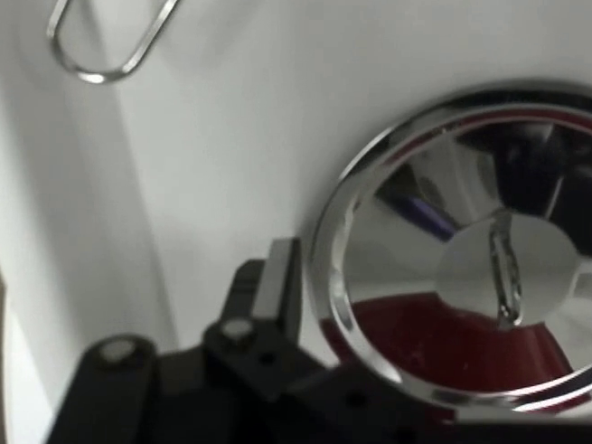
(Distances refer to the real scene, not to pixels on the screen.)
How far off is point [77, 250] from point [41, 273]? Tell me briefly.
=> They're about 10 mm apart.
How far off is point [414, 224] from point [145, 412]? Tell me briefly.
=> They're about 90 mm apart.
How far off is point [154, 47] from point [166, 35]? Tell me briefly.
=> They're about 4 mm apart.
